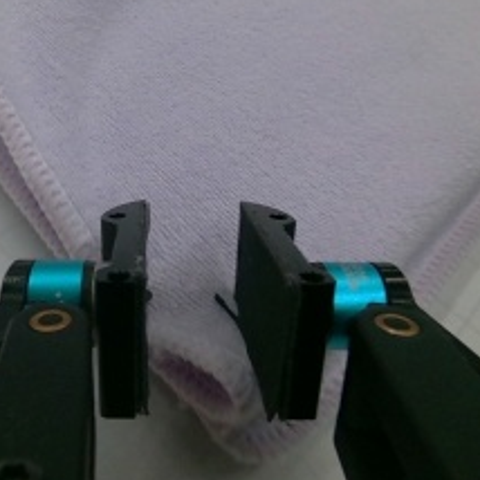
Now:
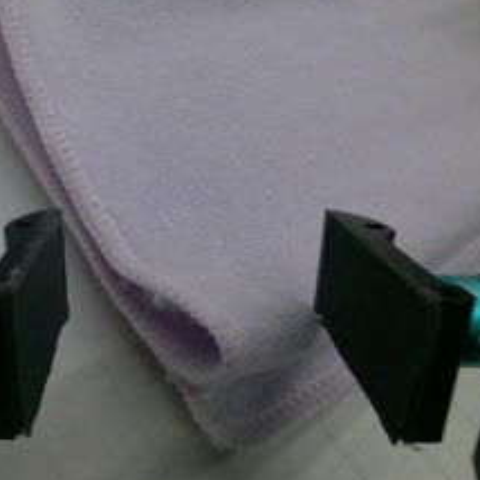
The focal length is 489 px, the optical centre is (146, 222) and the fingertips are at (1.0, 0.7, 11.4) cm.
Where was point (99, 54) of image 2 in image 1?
[62, 45]
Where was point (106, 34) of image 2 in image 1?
[67, 16]
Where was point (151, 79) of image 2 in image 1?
[120, 57]
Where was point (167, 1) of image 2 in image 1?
out of view
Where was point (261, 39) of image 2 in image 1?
out of view
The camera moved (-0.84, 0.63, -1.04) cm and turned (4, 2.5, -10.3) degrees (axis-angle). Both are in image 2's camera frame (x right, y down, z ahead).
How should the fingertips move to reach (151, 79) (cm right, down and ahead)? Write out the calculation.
Match in image 1: (120, 57)
Lens distortion: small
Without the rotation = (120, 57) rotated by (-4, -2.5, 10.3) degrees = (126, 90)
Shift in x = 126 − 151 = -25 px
Pixels from centre = 126 − 146 = -20 px
Depth = (focal length × move right − pixels from centre × move ahead) / shift = (489 × (-0.84) − (-20) × (-1.04)) / (-25) = (-410.76 − 20.8) / (-25) = -431.56 / (-25) = 17.3 cm
Right of the camera = (x − centre x) × depth / focal length = (151 − 146) × 17.3 / 489 = 0.2 cm
Down from the camera = (y − centre y) × depth / focal length = (79 − 222) × 17.3 / 489 = -5.1 cm
From the fingertips = (right, down, depth) − fingertips = (0.2, -5.1, 17.3) − (1.0, 0.7, 11.4) = (-0.8, -5.8, 5.9) cm
Is that point where the fingertips would close? no
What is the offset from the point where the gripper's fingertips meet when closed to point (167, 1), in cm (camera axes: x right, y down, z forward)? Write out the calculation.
Match in image 1: out of view, so can't triangulate
Depth by eye ≈ 18.6 cm
Right of the camera = (x − centre x) × depth / focal length = (167 − 146) × 18.6 / 489 = 0.8 cm
Down from the camera = (y − centre y) × depth / focal length = (1 − 222) × 18.6 / 489 = -8.4 cm
From the fingertips = (right, down, depth) − fingertips = (0.8, -8.4, 18.6) − (1.0, 0.7, 11.4) = (-0.2, -9.1, 7.2) cm
Is that point where the fingertips would close? no
